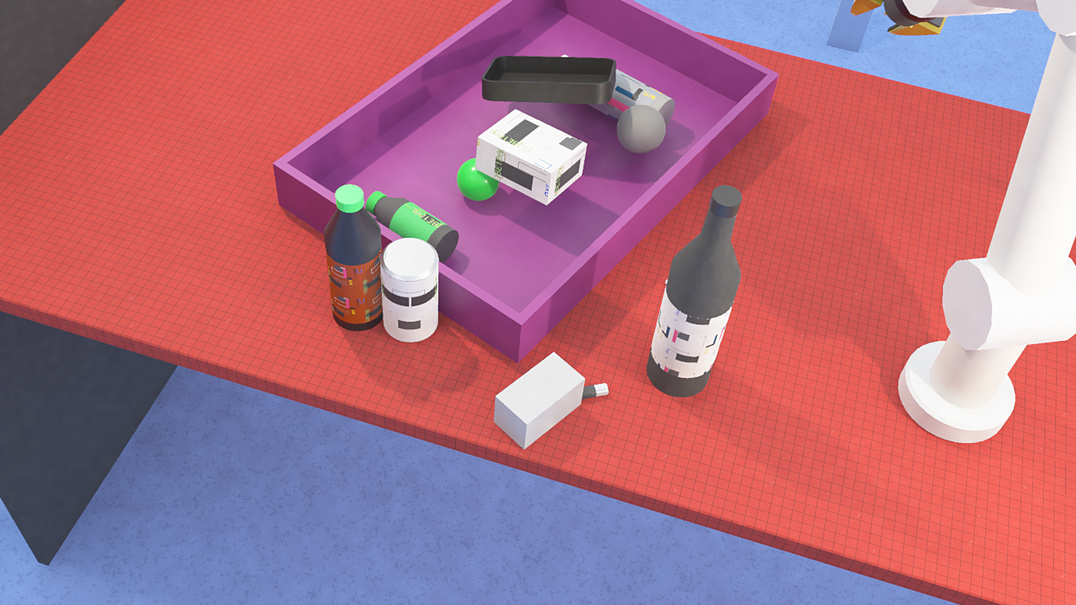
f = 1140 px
d(the ball seen at (641,129), the plug seen at (595,391)): 1.3 ft
lens-to-bottle seen at (353,262) distance: 4.2 ft
the ball seen at (641,129) depth (from camera): 5.0 ft
